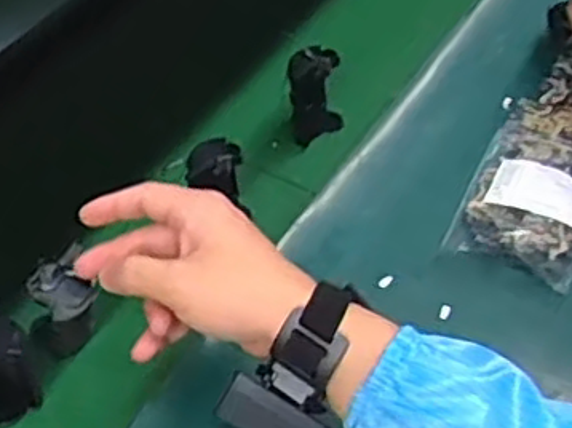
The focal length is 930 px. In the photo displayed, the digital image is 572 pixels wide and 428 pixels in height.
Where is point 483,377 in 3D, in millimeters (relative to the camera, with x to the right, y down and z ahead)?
(103, 85, 488)

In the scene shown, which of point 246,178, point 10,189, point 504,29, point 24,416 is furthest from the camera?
point 10,189

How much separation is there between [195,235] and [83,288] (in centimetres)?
10.4

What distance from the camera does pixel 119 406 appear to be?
595 millimetres

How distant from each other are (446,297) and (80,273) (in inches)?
9.80

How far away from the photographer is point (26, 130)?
961 millimetres

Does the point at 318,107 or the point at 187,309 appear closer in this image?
the point at 187,309

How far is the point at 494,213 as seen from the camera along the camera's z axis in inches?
26.43

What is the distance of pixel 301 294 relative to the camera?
0.510 m

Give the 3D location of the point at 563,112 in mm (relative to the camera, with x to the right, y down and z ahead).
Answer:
(221, -81, 740)

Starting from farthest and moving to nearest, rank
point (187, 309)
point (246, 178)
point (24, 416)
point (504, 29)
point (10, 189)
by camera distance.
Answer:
point (10, 189)
point (504, 29)
point (246, 178)
point (24, 416)
point (187, 309)

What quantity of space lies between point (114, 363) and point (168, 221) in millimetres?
115

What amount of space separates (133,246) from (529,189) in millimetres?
295

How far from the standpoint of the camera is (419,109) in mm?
752

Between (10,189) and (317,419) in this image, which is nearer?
(317,419)

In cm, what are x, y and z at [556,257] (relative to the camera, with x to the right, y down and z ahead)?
(18.7, 3.0, 64.5)

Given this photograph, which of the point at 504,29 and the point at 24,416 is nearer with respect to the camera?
the point at 24,416

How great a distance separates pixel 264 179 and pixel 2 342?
24.7cm

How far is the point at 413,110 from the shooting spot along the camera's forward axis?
0.752m

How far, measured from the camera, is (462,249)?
25.59 inches

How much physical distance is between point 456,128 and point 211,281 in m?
0.317

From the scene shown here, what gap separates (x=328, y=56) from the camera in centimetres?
71.4

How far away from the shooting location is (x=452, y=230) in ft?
2.208
